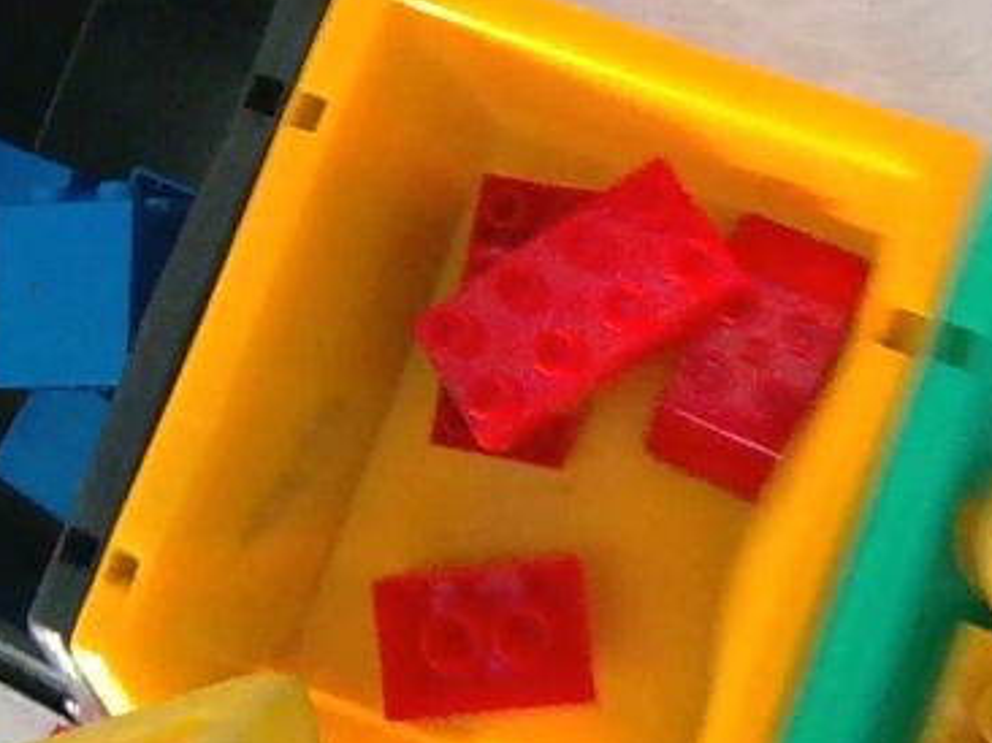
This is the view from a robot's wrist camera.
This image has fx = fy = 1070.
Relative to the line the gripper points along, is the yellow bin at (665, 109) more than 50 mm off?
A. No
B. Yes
A.

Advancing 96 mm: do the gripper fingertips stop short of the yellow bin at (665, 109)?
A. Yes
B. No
A.

